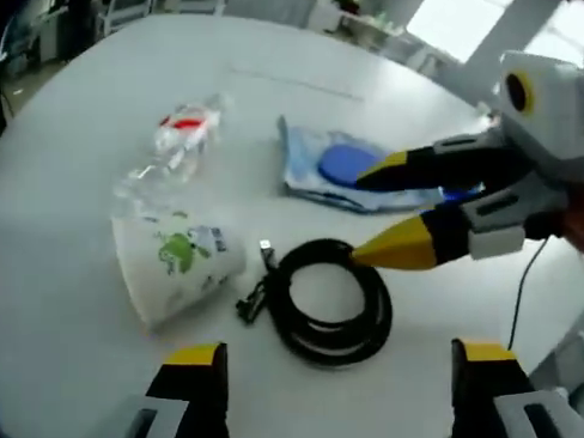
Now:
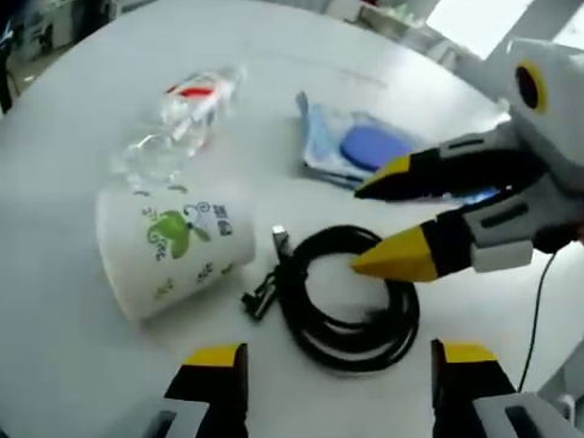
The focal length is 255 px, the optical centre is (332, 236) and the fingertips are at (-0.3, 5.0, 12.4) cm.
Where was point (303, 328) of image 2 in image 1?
[290, 328]
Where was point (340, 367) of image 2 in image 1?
[323, 362]
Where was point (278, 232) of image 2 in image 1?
[265, 247]
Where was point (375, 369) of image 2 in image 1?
[354, 362]
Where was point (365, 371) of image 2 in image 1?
[346, 364]
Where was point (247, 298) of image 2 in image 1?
[240, 304]
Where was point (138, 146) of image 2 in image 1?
[139, 177]
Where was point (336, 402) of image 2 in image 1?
[322, 393]
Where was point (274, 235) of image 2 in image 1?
[262, 249]
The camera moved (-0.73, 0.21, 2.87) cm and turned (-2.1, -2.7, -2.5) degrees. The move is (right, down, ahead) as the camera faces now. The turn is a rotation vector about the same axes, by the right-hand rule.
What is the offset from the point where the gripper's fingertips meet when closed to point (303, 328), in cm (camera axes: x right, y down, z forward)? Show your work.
In image 1: (290, 328)
Lens distortion: too large to triangulate
Depth ≈ 15.2 cm
Right of the camera ≈ -1.8 cm
Down from the camera ≈ 5.8 cm
From the fingertips = (right, down, depth) − fingertips = (-1.8, 5.8, 15.2) − (-0.3, 5.0, 12.4) = (-1.5, 0.8, 2.8) cm
Between the fingers? no
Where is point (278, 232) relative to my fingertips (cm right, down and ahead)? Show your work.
In image 1: (265, 247)
Lens distortion: small
With the camera's turn undone = (265, 247) rotated by (2.1, 2.7, 2.5) degrees = (278, 235)
Shift in y = 235 − 232 = 3 px, too small to triangulate
Depth ≈ 16.4 cm
Right of the camera = (x − centre x) × depth ÷ focal length = (278 − 332) × 16.4 ÷ 255 = -3.5 cm
Down from the camera = (y − centre y) × depth ÷ focal length = (232 − 236) × 16.4 ÷ 255 = -0.3 cm
From the fingertips = (right, down, depth) − fingertips = (-3.5, -0.3, 16.4) − (-0.3, 5.0, 12.4) = (-3.2, -5.3, 4.0) cm
Between the fingers? no
